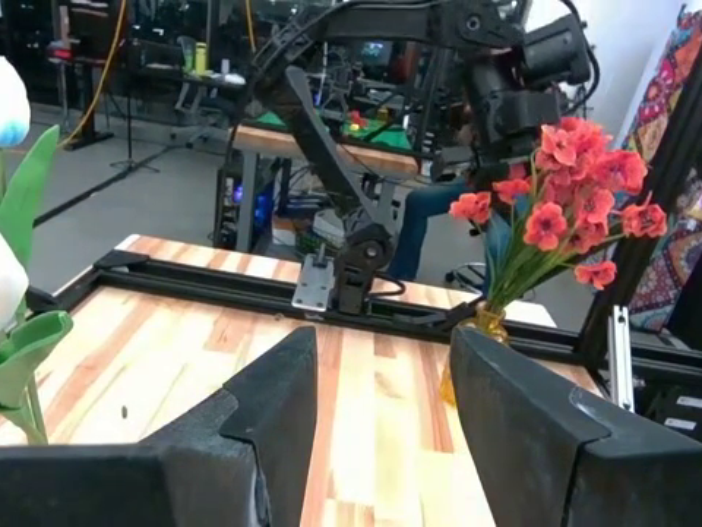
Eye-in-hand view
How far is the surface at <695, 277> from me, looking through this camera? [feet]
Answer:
8 ft.
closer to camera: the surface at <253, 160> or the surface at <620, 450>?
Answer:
The surface at <620, 450>.
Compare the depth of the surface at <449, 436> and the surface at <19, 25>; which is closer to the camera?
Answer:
The surface at <449, 436>.
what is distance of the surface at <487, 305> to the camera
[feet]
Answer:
2 ft.
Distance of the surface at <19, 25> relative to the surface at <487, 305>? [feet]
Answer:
17 ft.
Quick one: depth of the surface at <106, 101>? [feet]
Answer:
14 ft.
